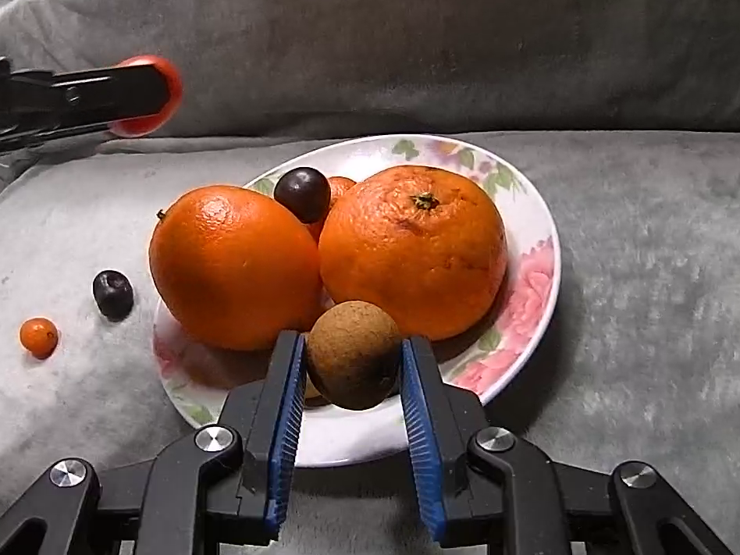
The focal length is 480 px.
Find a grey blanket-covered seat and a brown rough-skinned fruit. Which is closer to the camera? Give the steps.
Grey blanket-covered seat: pixel (734, 327), depth ≈ 14.6 cm
Brown rough-skinned fruit: pixel (352, 353), depth ≈ 11.0 cm
Comparison: 11.0 < 14.6
Closer: brown rough-skinned fruit
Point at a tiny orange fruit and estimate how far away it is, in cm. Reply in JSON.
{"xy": [38, 336], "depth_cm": 25.0}
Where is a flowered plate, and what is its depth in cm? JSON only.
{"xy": [531, 280], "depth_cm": 17.1}
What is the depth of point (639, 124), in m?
0.255
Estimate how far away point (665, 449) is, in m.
0.125
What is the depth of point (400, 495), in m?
0.146
